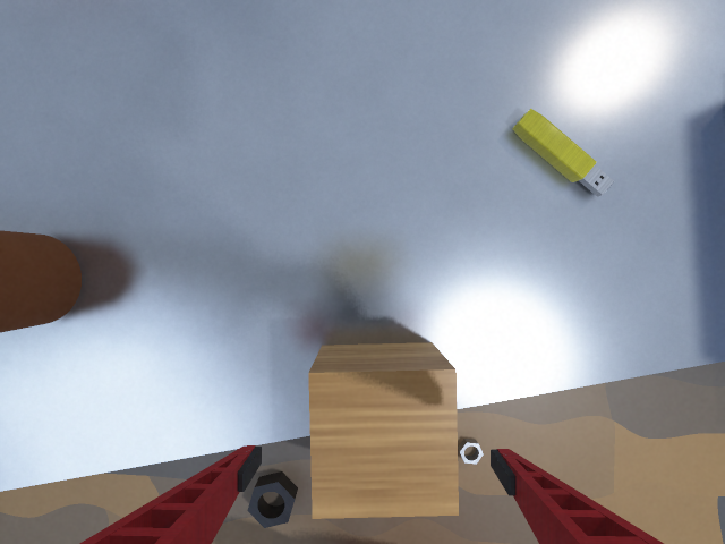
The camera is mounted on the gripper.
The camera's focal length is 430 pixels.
- Which is more close to camera, the block near (383,432) or the surface at (479,128)?
- The block near (383,432)
- Checking: how far is the surface at (612,309) from my camera right now (inches)?
- 8.1 in
- Need depth of the surface at (167,69) from the camera. Give it in inches.
- 7.9 in
- Work out how far the plug near (561,152) is from the camera's viewpoint. Give it in inches.
- 7.6 in
- How far apart, point to point, are the plug near (561,152) and the surface at (167,69) (inches)?
- 7.2 in
